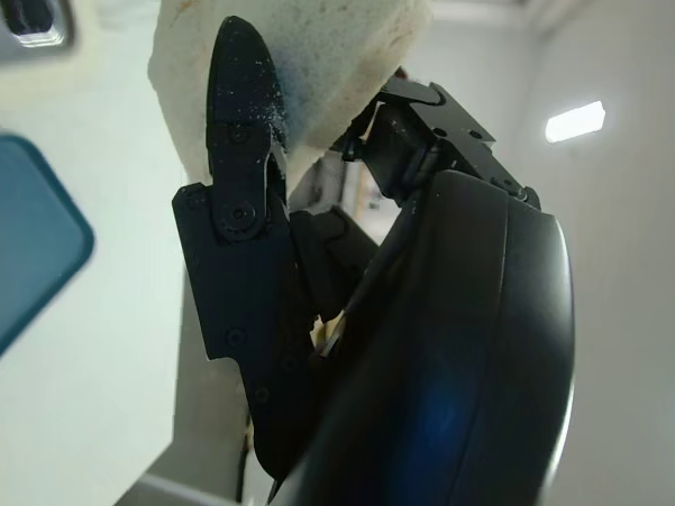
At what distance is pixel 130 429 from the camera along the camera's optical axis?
23.27 inches

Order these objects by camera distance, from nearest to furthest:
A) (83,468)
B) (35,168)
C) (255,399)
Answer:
1. (255,399)
2. (35,168)
3. (83,468)

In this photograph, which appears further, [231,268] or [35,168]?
[35,168]

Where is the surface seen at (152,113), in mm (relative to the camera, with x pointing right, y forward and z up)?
(-271, 489, 204)

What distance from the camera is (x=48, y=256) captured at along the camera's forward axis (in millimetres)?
385

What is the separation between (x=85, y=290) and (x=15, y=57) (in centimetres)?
27.5

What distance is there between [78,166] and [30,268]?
127 mm

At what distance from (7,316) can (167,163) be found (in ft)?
0.994

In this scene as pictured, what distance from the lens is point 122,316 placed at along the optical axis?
0.522 metres

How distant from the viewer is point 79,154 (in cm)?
39.3

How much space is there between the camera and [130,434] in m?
0.594

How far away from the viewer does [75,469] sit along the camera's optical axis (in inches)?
18.62

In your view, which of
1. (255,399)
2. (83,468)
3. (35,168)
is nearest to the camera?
(255,399)

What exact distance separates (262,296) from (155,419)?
750 mm

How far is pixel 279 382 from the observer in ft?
0.228

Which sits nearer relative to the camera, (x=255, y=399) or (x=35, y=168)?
(x=255, y=399)

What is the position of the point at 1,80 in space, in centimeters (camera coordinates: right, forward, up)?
(-30.5, 29.2, 15.7)

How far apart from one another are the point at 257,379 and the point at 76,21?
46.1 centimetres

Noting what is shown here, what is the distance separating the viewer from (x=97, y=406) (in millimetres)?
499

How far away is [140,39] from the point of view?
0.433 m

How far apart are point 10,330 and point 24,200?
0.463 feet

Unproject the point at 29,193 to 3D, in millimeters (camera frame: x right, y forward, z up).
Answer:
(-324, 348, 63)

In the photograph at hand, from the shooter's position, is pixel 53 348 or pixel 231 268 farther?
pixel 53 348
